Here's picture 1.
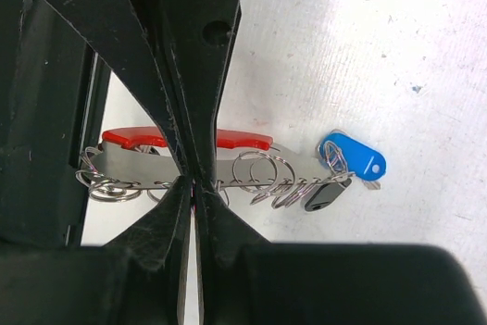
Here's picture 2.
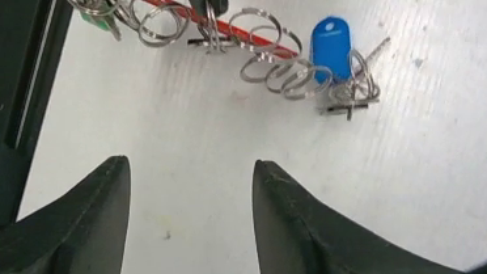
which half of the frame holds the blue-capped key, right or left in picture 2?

Right.

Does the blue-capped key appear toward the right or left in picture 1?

Right.

